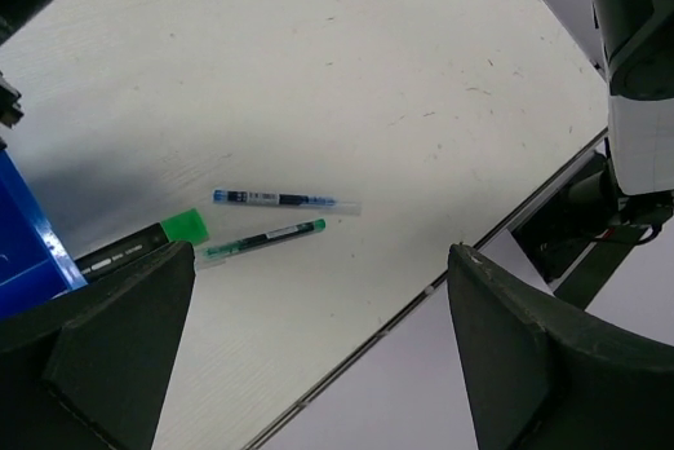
Compared with the fingertips, the green cap @ column 186, row 226 sits off to the side by 0.119 m left.
The forward offset of the green cap @ column 186, row 226 from the gripper's fingertips along the gripper's axis is 0.162 m.
The green-ended marker @ column 207, row 255 lies ahead of the gripper tips, along the gripper axis, by 0.148 m.
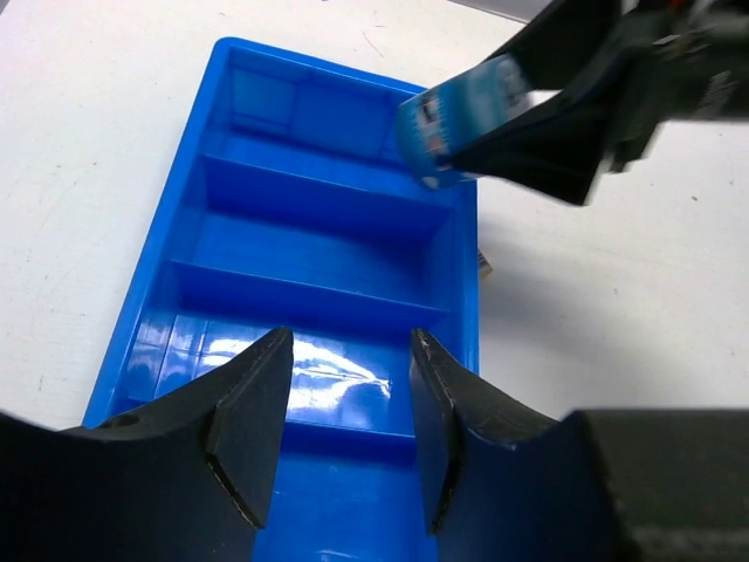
Compared with the fingertips, the blue tray @ column 295, row 221 sits off to the side by 0.052 m left.
The forward offset of the blue tray @ column 295, row 221 from the gripper's fingertips along the gripper's axis is 0.192 m.
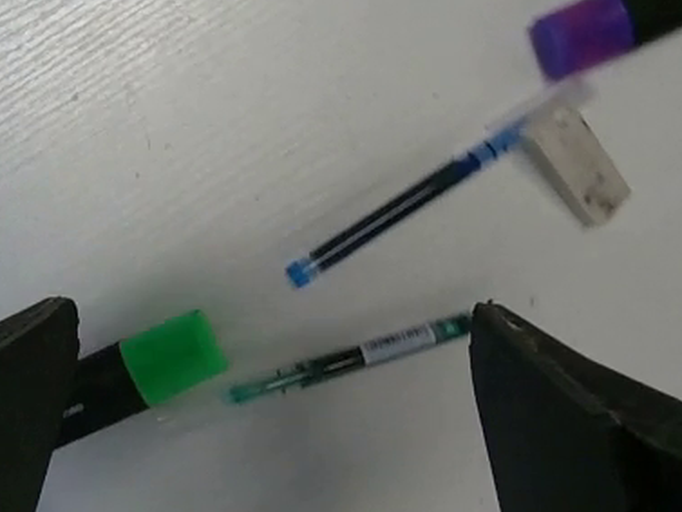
Compared with the fingertips, the blue pen @ column 503, row 138 sits off to the side by 0.086 m right.
The forward offset of the blue pen @ column 503, row 138 from the gripper's fingertips along the gripper's axis is 0.124 m.
